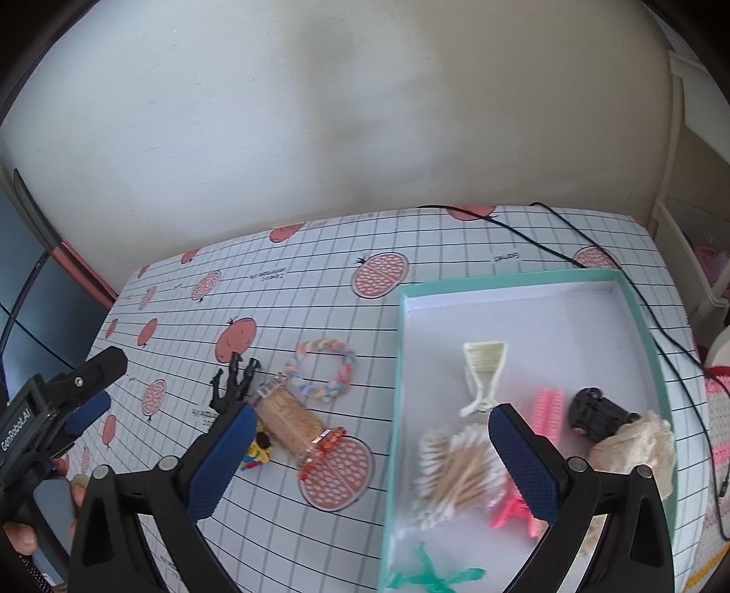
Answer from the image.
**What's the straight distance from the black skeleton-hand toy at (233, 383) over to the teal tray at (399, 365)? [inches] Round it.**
I'd say 7 inches.

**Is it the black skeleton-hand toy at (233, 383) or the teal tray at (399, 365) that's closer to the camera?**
the teal tray

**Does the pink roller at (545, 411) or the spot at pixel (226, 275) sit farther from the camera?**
The farther one is the spot at pixel (226, 275).

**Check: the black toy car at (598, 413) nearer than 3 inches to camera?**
no

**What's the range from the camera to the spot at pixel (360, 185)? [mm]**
436 millimetres.

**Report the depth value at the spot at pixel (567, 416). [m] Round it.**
About 0.16 metres.

